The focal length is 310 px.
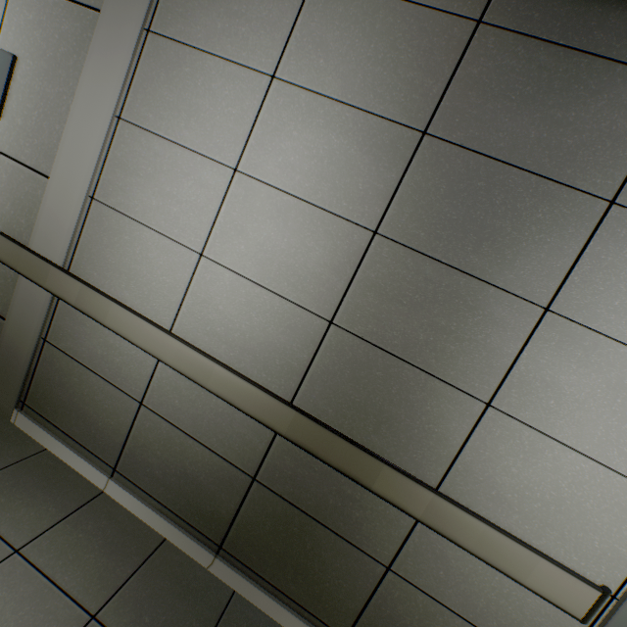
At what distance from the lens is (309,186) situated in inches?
61.8

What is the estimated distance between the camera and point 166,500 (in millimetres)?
1888

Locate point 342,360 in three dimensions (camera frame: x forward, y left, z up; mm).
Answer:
(1580, -146, -235)

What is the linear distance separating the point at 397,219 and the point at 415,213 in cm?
9

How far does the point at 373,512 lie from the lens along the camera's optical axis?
1.59 m

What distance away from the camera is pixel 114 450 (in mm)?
1960

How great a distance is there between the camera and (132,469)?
193 centimetres

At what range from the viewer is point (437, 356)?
4.83 feet

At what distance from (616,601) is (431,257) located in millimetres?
1682

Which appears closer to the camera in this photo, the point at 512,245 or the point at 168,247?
the point at 512,245

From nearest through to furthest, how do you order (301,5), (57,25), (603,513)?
1. (603,513)
2. (301,5)
3. (57,25)

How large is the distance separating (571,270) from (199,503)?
2237 millimetres

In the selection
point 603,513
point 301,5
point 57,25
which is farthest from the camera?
point 57,25

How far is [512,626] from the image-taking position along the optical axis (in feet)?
4.79

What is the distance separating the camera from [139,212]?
1815 mm

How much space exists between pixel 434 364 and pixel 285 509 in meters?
1.12

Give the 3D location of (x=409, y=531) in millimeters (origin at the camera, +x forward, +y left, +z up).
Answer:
(1550, -472, -1078)

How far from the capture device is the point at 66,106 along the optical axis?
6.24 ft

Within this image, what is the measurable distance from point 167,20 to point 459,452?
2700mm

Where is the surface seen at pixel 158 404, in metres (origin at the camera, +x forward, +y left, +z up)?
(1.86, 0.92, -0.54)

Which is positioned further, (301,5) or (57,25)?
(57,25)

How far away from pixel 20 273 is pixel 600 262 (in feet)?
10.3

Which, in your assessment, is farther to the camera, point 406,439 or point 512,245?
point 406,439
